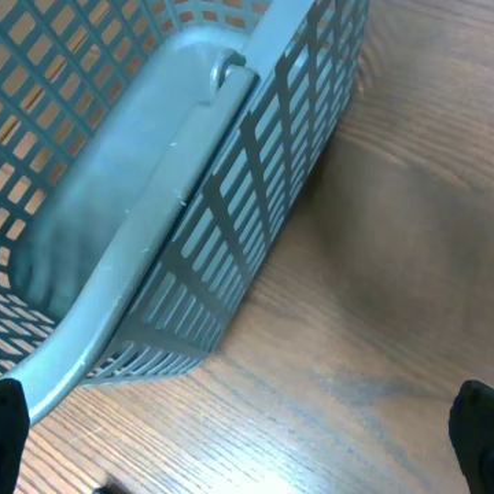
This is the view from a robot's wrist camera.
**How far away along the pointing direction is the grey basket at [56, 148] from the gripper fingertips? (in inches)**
About 14.6 inches, forward only.

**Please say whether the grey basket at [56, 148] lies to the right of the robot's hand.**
no

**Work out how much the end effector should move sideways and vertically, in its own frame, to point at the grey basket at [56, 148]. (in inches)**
You'd move 7.0 inches left and 1.4 inches down.

